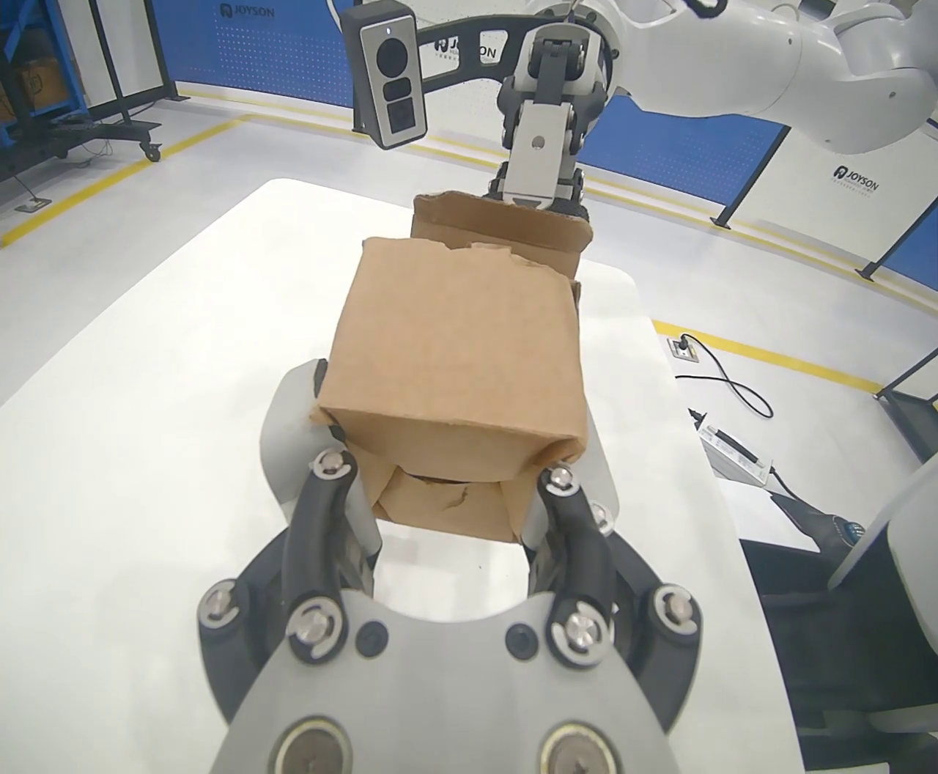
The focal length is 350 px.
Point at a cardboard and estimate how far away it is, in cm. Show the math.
Location: (454, 380)
Edge pixels: (335, 337), (583, 391)
Span in pixels = sqrt((583 - 335)^2 + (391 - 337)^2) = 254 px
True span ≈ 7.3 cm
Depth = focal length * true span / span in pixels = 350 * 7.3 / 254 = 10.1 cm
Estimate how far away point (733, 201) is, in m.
2.553
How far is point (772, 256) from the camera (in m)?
2.452
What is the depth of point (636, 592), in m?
0.075
